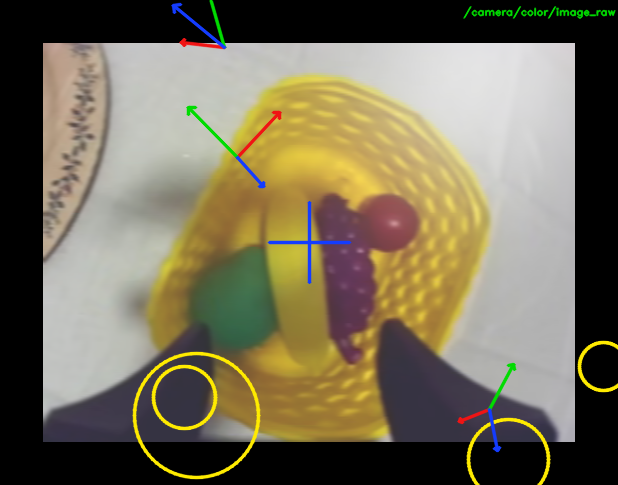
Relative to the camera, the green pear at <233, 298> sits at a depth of 260 millimeters.
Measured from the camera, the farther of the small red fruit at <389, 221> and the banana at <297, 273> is the small red fruit.
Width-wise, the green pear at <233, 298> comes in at 56 millimeters.
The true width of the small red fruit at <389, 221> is 42 millimeters.
